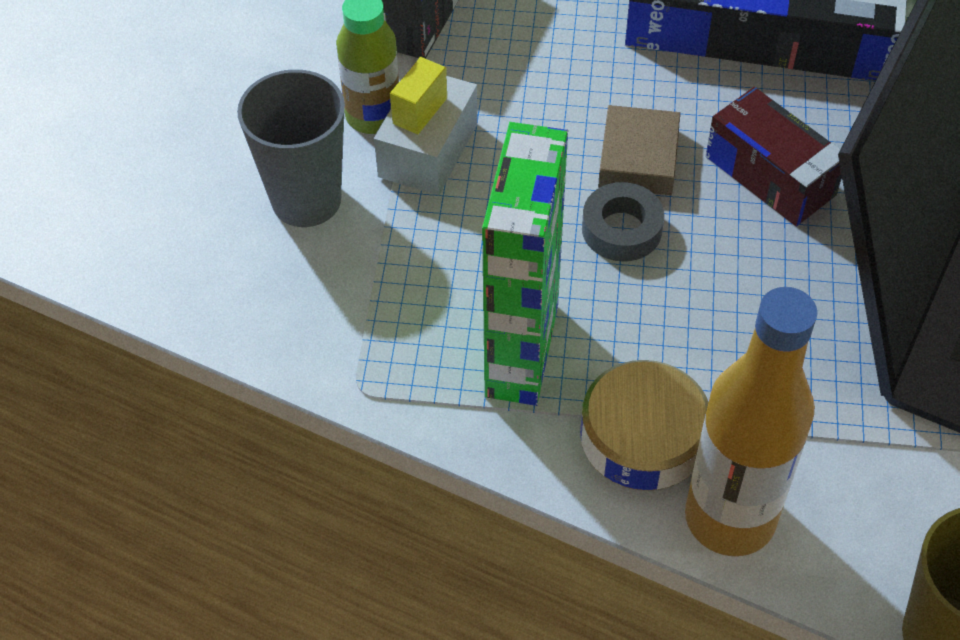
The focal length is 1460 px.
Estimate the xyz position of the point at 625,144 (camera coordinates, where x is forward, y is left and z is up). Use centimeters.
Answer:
(111.0, -11.0, 13.3)

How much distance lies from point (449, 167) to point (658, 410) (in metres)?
0.273

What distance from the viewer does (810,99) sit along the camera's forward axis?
1164mm

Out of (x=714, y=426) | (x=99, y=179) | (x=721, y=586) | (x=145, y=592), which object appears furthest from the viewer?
(x=145, y=592)

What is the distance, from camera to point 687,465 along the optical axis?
3.111ft

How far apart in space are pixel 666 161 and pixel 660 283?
0.330 ft

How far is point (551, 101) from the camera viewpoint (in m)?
1.166

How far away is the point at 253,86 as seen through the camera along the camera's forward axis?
1.043m

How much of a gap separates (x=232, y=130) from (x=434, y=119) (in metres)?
0.172

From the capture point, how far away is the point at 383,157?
1.100 metres

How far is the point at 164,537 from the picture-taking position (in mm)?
1622

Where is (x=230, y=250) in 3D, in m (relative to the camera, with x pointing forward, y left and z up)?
(1.086, 0.185, 0.052)

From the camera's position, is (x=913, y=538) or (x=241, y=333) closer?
(x=913, y=538)

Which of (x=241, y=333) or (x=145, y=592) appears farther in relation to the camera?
(x=145, y=592)

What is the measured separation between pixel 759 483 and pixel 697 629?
28.90 inches

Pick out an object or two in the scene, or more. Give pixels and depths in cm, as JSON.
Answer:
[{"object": "box", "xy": [523, 260], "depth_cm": 87.1}]

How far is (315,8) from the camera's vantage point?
4.048ft

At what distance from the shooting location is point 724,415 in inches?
32.68
